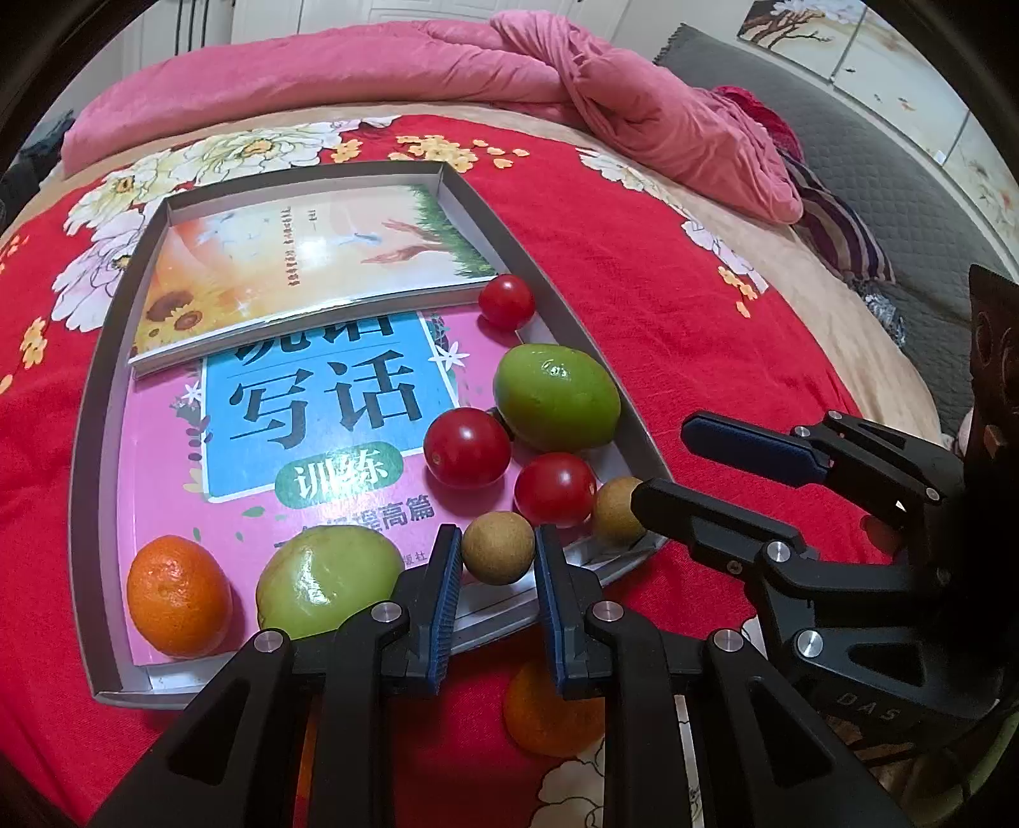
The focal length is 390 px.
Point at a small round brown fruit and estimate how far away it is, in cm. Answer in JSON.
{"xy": [497, 547], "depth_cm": 10.8}
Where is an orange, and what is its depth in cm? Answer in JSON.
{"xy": [546, 725], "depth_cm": 9.9}
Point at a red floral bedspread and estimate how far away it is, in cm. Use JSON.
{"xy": [684, 320], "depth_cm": 25.7}
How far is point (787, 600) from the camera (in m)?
0.071
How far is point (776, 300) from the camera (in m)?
0.315
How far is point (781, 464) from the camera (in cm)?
11.4
